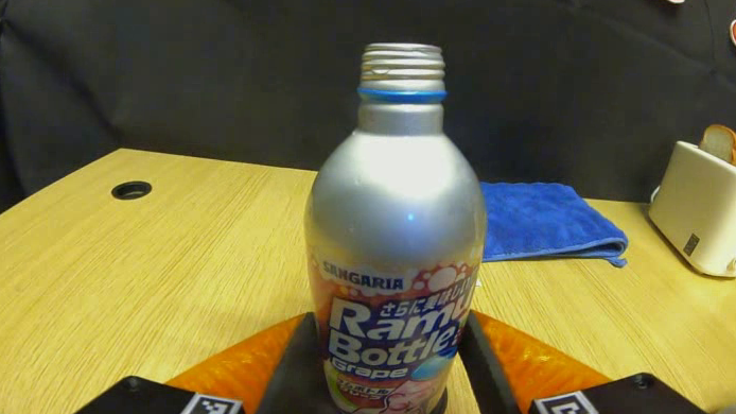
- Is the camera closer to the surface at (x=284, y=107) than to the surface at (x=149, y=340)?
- No.
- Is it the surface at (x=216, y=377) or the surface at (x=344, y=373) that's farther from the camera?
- The surface at (x=344, y=373).
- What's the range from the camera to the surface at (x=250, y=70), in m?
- 0.363 metres.
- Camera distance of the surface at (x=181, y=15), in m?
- 0.313 metres.
